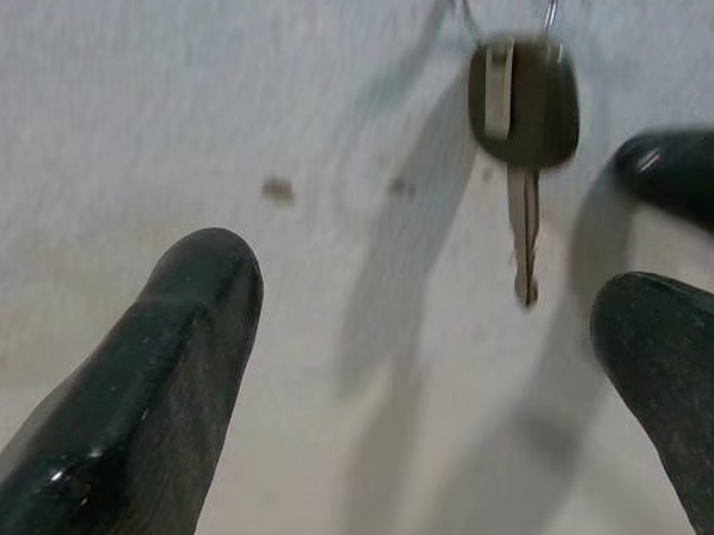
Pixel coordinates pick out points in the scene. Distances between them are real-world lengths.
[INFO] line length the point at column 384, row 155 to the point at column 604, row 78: 7 centimetres
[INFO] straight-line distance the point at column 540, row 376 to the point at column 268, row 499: 12 centimetres
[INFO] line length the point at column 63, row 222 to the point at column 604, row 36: 15 centimetres
